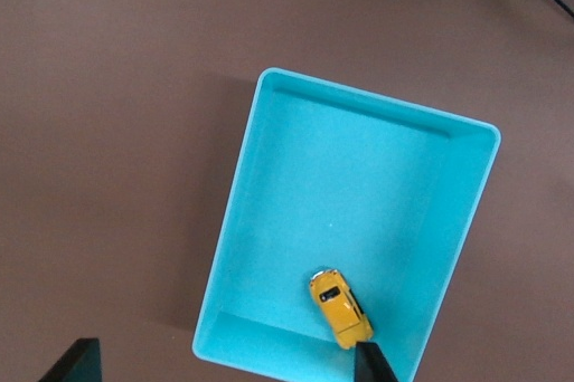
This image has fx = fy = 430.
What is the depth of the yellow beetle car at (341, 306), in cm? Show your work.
Actual size ≈ 4.4 cm
Endpoints: (324, 316), (355, 299)
Size in the image = √((355 − 324)² + (316 − 299)²) = 35 px
Depth = focal length × actual size ÷ size in the image = 430 × 4.4 ÷ 35 = 54.1 cm
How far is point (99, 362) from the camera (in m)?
0.15
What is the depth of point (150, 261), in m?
0.57
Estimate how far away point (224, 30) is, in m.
0.51
